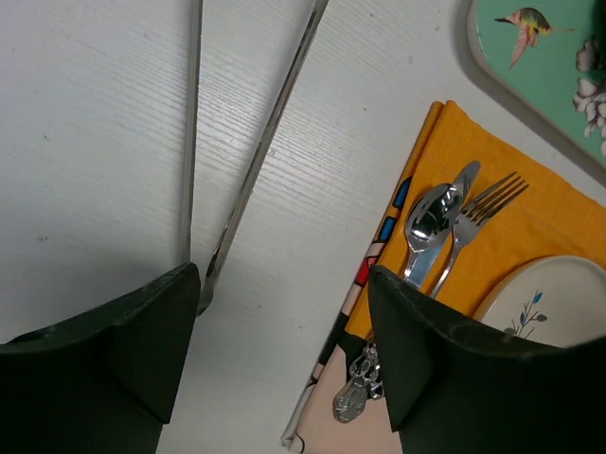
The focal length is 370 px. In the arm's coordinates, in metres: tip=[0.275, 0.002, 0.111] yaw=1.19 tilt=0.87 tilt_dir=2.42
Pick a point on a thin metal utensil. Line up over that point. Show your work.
Thin metal utensil: at (225, 240)
Where the gripper would land: (233, 244)
Offset right in the image ~ -0.005 m
Offset up in the image ~ 0.002 m
Image right, in the arm's axes = (cos(yaw), sin(yaw)) = (cos(1.19), sin(1.19)) = (0.372, 0.928)
Image up, in the arm's axes = (-sin(yaw), cos(yaw)) = (-0.928, 0.372)
Move = offset right * image right + offset up * image up = -0.005 * (0.372, 0.928) + 0.002 * (-0.928, 0.372) = (-0.004, -0.004) m
Goal = tip + move = (0.275, 0.002) + (-0.004, -0.004) = (0.271, -0.002) m
Length of the move = sqrt((-0.004)**2 + (-0.004)**2) = 0.006 m
Lined up before moving (within 0.02 m)? 0.006 < 0.02, so yes
